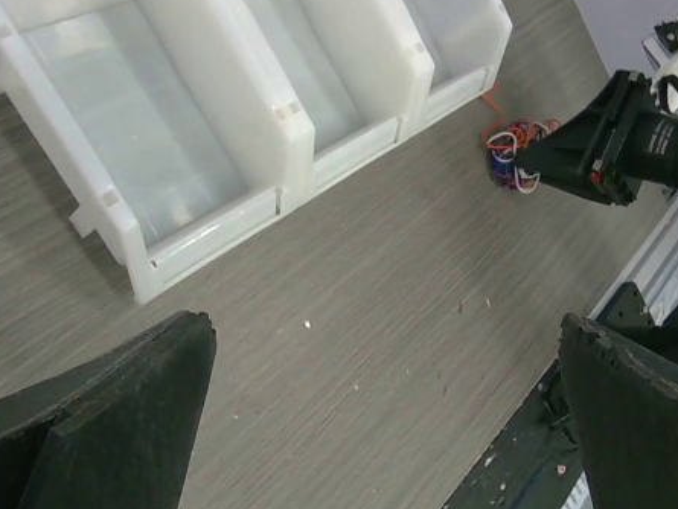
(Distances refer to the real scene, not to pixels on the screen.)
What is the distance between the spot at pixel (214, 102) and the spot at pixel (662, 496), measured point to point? 36 cm.
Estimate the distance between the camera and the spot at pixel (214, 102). 40 cm.
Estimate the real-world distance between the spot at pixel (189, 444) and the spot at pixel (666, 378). 10 cm.
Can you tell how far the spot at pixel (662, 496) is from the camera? 9 cm.
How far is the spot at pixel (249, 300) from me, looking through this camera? 41 cm.
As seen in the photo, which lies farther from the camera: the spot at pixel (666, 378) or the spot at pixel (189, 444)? The spot at pixel (189, 444).
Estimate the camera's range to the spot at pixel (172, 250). 35 cm.
